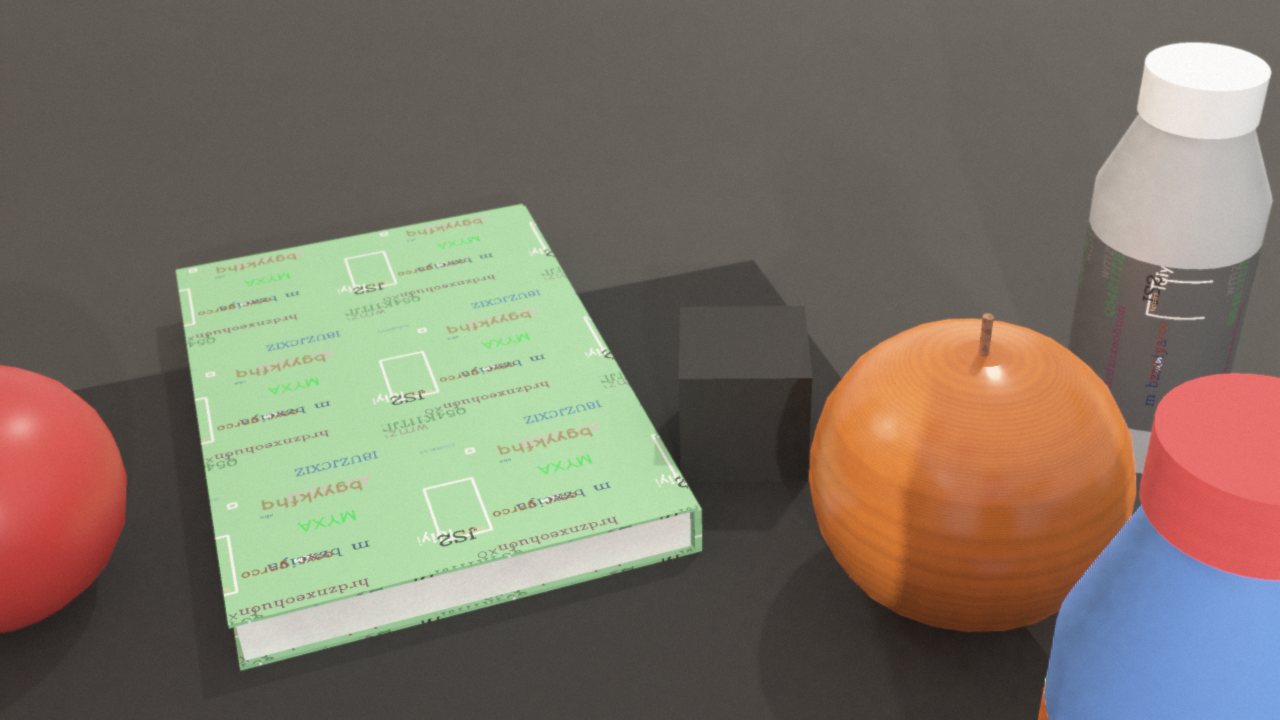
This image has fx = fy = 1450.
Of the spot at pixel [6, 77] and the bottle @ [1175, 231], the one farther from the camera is the spot at pixel [6, 77].
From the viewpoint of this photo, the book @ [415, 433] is 41.2 centimetres away.
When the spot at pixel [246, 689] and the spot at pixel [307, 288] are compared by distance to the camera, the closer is the spot at pixel [246, 689].
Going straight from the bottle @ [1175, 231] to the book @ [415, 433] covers 21.2 centimetres.
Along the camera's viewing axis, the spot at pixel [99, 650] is 36.8 centimetres out.
